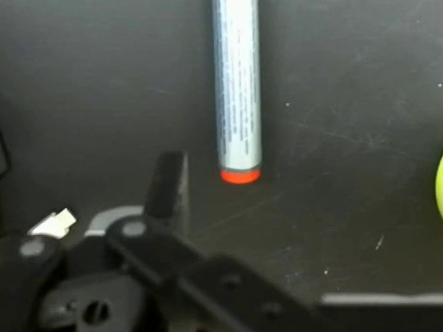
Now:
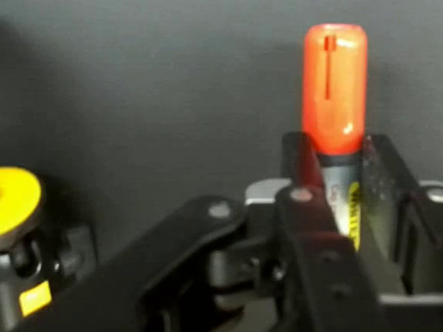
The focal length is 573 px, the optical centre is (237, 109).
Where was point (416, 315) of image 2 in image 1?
on the gripper
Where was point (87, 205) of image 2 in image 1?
out of view
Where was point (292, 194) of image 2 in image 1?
on the gripper
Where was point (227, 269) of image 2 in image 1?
on the gripper
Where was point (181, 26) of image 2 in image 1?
out of view
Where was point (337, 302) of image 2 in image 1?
on the gripper
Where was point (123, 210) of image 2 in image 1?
[23, 108]
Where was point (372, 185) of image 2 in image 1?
on the gripper
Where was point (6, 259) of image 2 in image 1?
out of view
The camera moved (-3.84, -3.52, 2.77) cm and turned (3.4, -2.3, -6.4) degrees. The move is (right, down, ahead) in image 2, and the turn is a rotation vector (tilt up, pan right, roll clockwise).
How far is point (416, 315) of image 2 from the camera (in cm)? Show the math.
In image 1: it moves with the camera, so can't triangulate
Depth ≈ 9.3 cm
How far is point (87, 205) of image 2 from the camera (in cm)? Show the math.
In image 1: out of view, so can't triangulate
Depth ≈ 22.7 cm
